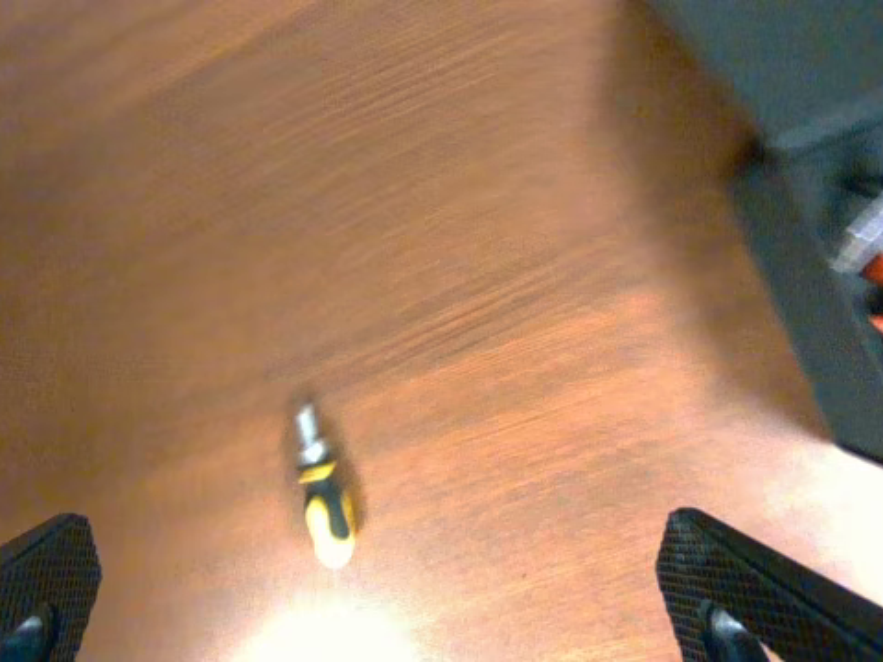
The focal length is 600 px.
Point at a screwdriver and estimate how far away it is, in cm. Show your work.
Pixel: (326, 497)
Edges: (310, 402), (337, 568)
Apparent size = sqrt((337 - 310)**2 + (568 - 402)**2) = 168 px
Physical size ~ 11.9 cm
Depth = focal length * physical size / apparent size = 600 * 11.9 / 168 = 42.5 cm
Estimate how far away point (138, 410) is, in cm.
47.3
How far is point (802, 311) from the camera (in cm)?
34.3
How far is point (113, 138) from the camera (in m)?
0.470
